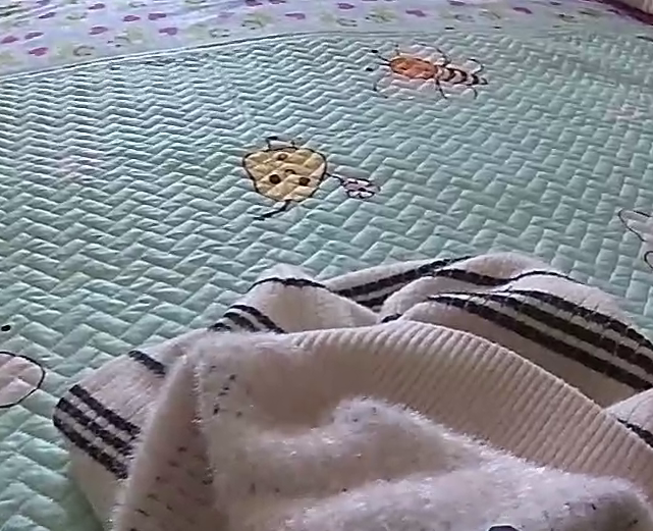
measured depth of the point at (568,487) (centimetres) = 25.1
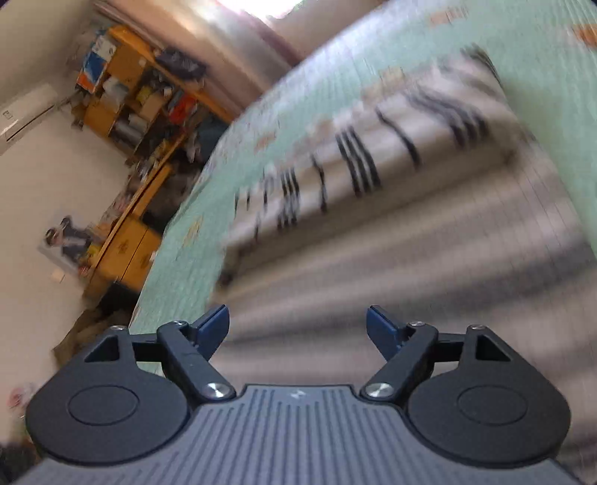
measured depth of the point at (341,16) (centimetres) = 177.4
